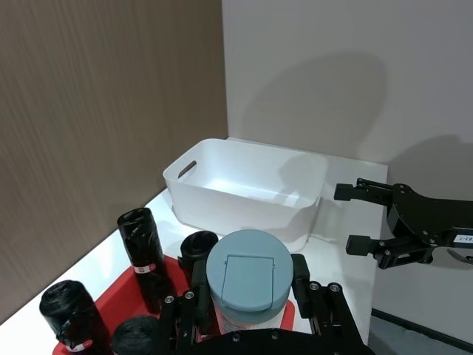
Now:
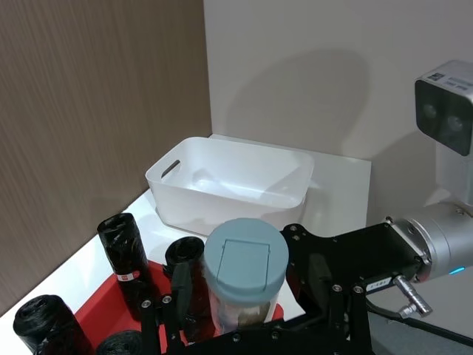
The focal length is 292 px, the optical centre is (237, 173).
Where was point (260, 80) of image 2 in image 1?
[276, 84]
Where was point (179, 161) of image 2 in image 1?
[195, 162]
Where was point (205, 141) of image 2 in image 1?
[222, 143]
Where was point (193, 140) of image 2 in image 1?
[210, 141]
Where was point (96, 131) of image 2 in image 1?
[117, 131]
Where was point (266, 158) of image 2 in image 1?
[281, 160]
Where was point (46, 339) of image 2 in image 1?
[68, 321]
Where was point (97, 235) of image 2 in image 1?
[116, 230]
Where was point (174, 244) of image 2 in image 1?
[189, 238]
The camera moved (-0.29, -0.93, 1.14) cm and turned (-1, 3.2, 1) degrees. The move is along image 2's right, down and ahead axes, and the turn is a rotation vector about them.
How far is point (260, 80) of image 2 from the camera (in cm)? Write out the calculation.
In image 1: (276, 84)
Lens distortion: small
Without the rotation = (276, 84) rotated by (1, -3.2, -1) degrees = (258, 78)
Shift in x = 258 - 260 = -2 px, too small to triangulate
Depth by eye ~ 80.3 cm
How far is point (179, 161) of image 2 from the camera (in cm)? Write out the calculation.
In image 1: (195, 162)
Lens distortion: small
Without the rotation = (195, 162) rotated by (1, -3.2, -1) degrees = (178, 158)
Shift in y = 158 - 161 = -3 px, too small to triangulate
Depth by eye ~ 67.4 cm
